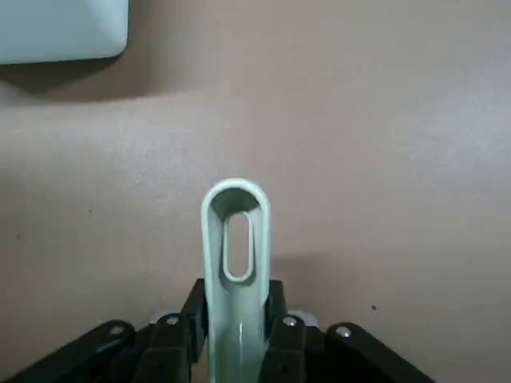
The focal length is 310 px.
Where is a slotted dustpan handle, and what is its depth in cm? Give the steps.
Pixel: (236, 298)
Edges: (205, 280), (268, 280)
Size in the image = 268 - 205 = 63 px
Real size ≈ 2.8 cm
Depth = focal length * real size / size in the image = 310 * 2.8 / 63 = 13.8 cm
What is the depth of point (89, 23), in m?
0.23
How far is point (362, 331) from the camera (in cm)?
10.2
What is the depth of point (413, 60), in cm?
26.8
